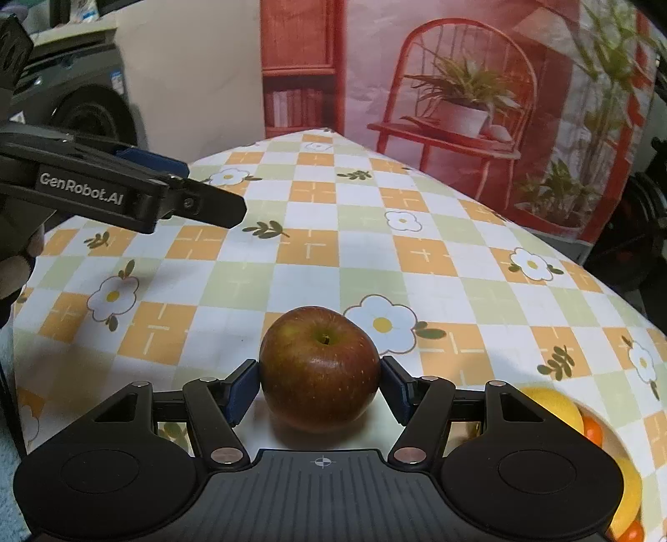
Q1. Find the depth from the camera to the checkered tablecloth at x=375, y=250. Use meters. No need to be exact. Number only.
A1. 0.29

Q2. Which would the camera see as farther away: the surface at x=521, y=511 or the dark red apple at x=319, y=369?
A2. dark red apple at x=319, y=369

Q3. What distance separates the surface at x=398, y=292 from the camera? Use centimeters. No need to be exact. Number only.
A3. 25

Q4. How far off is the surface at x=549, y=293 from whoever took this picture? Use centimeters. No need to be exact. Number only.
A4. 25

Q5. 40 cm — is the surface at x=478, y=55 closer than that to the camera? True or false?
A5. False

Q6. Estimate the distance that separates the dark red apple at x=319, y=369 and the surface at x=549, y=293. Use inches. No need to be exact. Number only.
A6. 11

